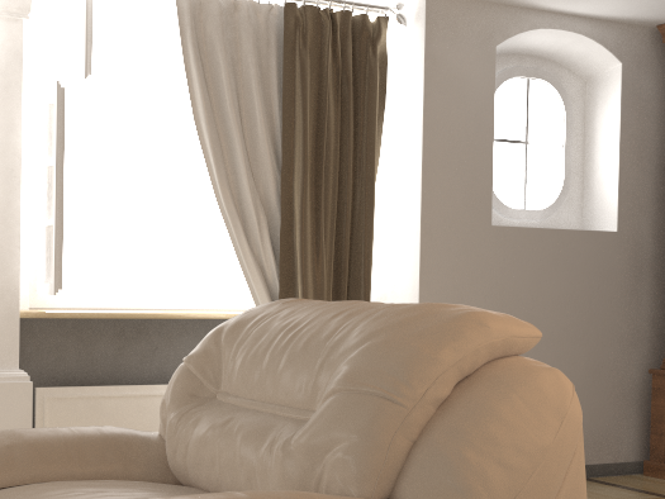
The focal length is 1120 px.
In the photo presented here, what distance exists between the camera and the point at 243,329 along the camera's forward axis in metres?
2.72

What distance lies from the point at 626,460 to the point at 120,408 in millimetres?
2623

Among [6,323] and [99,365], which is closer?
[6,323]

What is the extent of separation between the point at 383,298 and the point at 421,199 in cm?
55

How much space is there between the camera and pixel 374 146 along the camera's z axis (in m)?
5.26

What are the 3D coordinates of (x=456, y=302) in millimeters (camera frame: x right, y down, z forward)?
(581, 251, 5389)

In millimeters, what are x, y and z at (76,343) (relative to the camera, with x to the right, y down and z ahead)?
(-1236, 454, 5332)

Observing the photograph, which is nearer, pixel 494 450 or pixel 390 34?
pixel 494 450

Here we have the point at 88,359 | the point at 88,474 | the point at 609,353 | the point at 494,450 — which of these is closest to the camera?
the point at 494,450

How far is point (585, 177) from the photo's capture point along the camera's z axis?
241 inches

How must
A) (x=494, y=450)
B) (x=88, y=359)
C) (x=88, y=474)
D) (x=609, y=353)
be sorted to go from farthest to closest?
1. (x=609, y=353)
2. (x=88, y=359)
3. (x=88, y=474)
4. (x=494, y=450)

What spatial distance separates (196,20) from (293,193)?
863 mm

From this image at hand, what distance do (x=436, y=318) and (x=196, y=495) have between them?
622 millimetres

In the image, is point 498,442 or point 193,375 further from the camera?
point 193,375

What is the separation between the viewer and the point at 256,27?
16.6ft

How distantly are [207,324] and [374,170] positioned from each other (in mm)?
1200

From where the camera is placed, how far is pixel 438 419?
2.11m

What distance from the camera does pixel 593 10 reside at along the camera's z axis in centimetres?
570

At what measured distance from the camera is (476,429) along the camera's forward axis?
206 cm

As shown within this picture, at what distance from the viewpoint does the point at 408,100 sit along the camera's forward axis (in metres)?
5.42

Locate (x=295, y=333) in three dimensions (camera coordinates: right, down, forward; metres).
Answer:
(-0.08, 0.19, 2.49)

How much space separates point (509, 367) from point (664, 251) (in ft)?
13.6

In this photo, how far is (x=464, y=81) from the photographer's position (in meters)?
5.43
